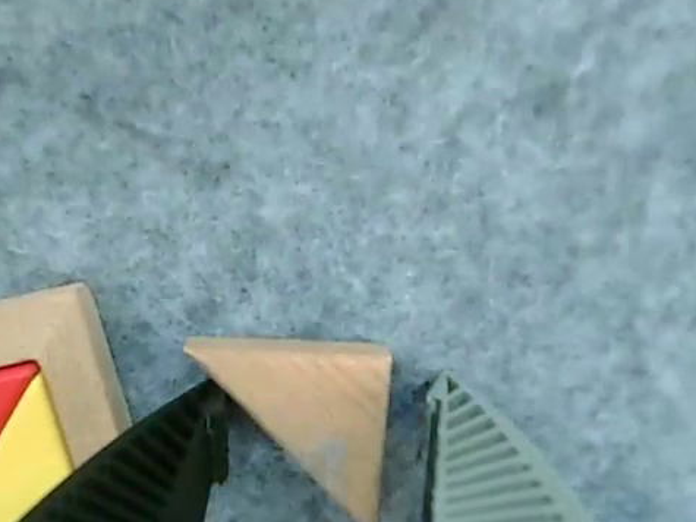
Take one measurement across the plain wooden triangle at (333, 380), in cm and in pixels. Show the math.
True span ≈ 2.3 cm
Edge pixels: (275, 441), (371, 343)
Span in pixels = sqrt((371 - 275)^2 + (441 - 343)^2) = 137 px
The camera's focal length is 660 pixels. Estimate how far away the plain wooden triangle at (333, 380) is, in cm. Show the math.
Depth = focal length * true span / span in pixels = 660 * 2.3 / 137 = 11.1 cm
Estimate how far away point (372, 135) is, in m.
0.109
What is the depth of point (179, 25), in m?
0.105
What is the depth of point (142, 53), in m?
0.107
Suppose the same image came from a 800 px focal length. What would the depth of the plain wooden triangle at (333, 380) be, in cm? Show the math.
Depth = focal length * true span / span in pixels = 800 * 2.3 / 137 = 13.4 cm
